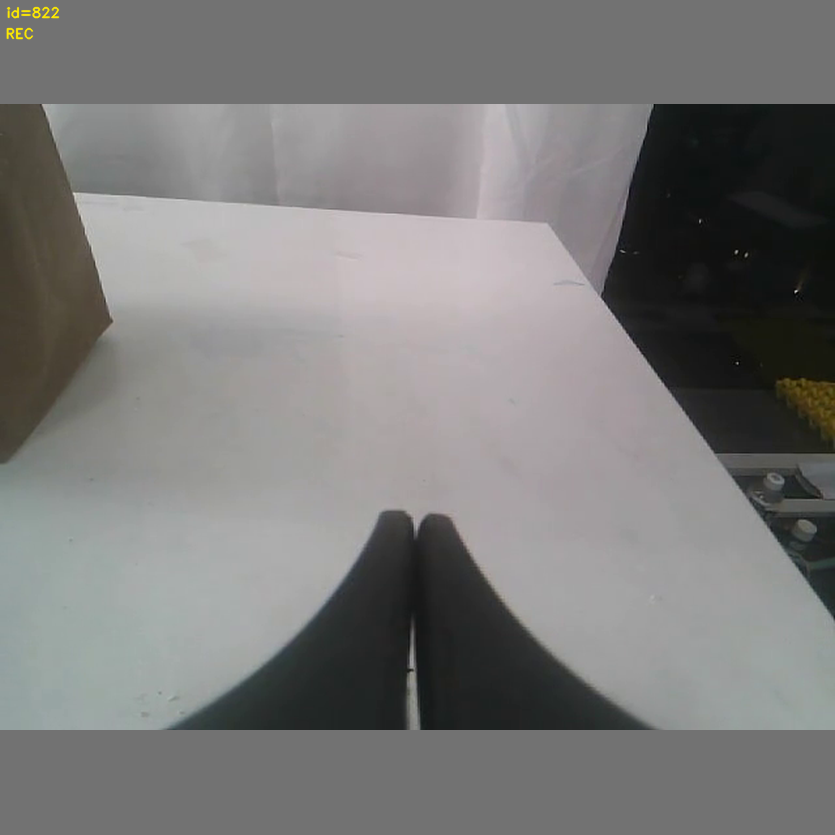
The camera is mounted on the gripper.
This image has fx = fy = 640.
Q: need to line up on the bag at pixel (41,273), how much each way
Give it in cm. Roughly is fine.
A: left: 21 centimeters, up: 0 centimeters
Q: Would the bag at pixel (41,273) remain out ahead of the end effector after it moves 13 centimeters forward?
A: yes
